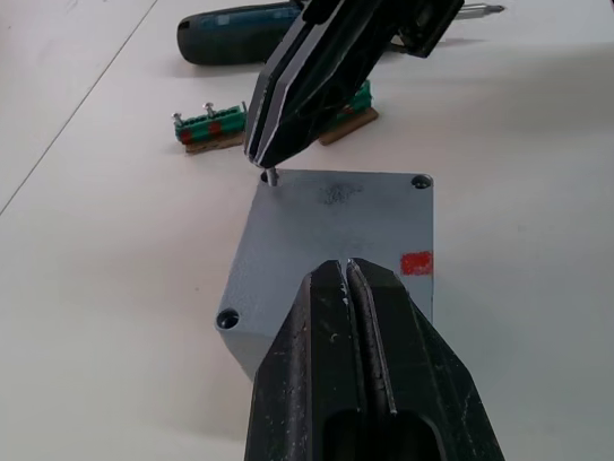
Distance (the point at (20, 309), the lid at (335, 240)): 7.3in
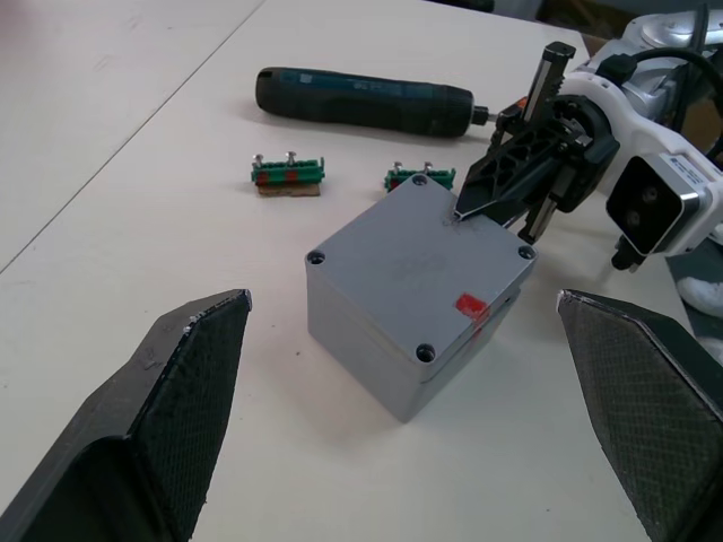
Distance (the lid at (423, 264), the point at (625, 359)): 4.5in
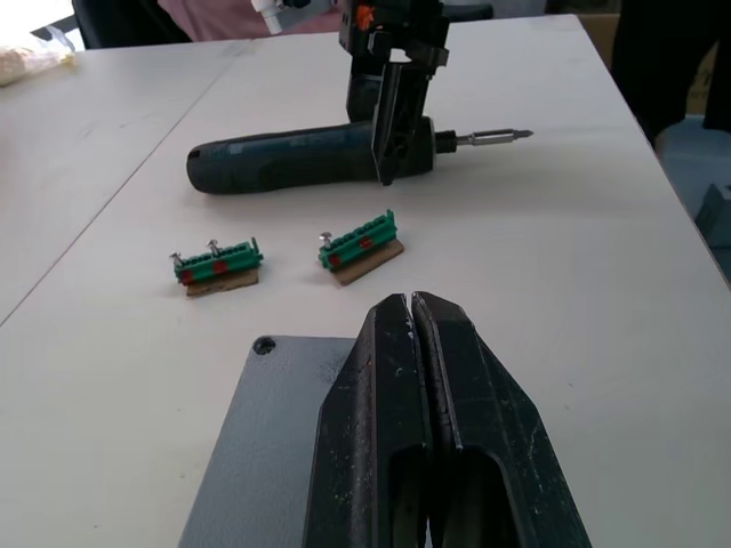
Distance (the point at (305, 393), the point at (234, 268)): 5.3in
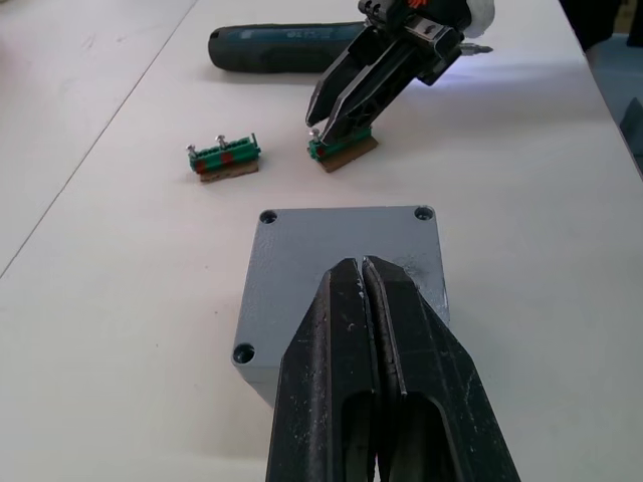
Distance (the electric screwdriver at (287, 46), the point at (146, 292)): 8.7in
